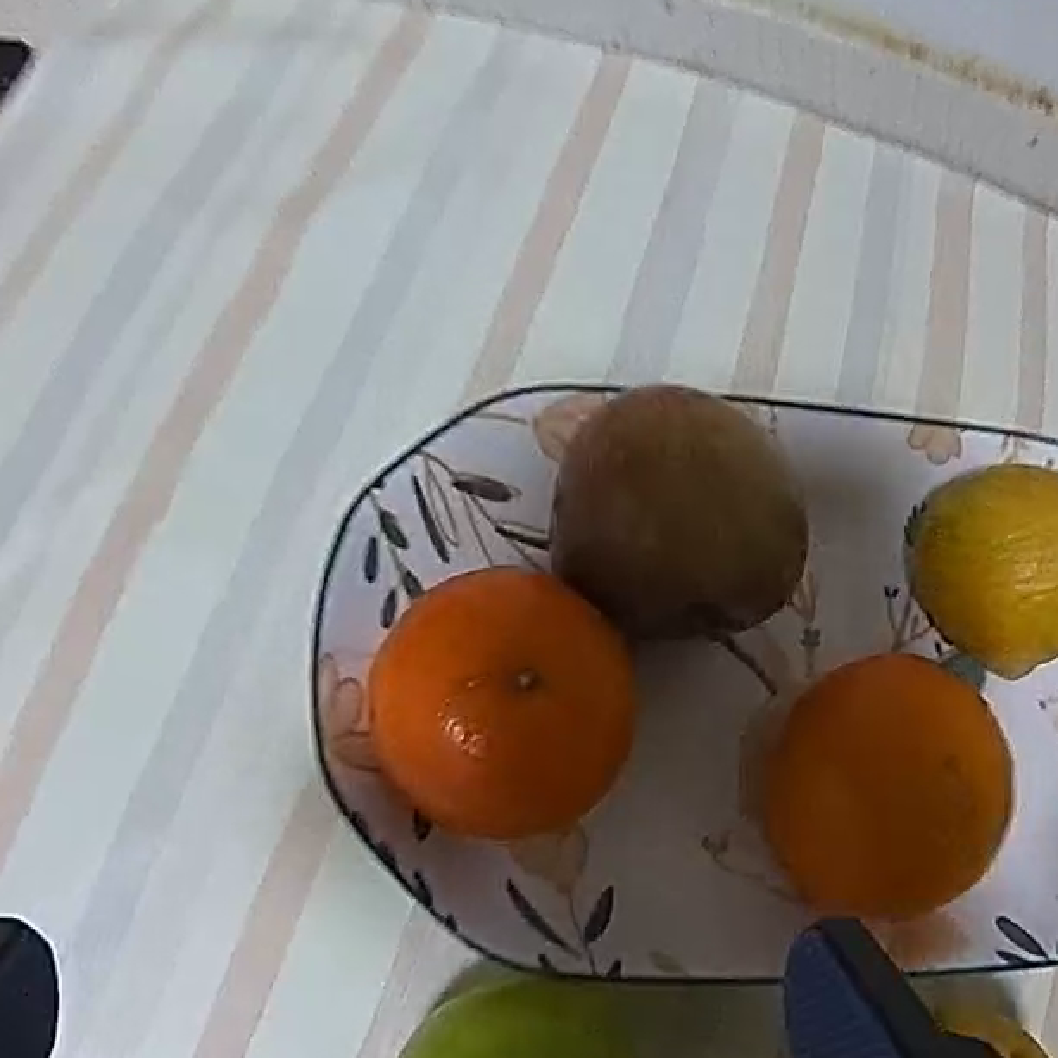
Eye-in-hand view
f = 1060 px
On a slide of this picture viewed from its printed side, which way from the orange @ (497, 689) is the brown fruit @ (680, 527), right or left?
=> right
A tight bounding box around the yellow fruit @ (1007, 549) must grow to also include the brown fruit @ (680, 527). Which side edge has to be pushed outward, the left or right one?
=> left
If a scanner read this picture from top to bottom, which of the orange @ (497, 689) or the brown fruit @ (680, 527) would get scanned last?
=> the orange
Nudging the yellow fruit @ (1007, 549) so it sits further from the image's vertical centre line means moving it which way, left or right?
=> right
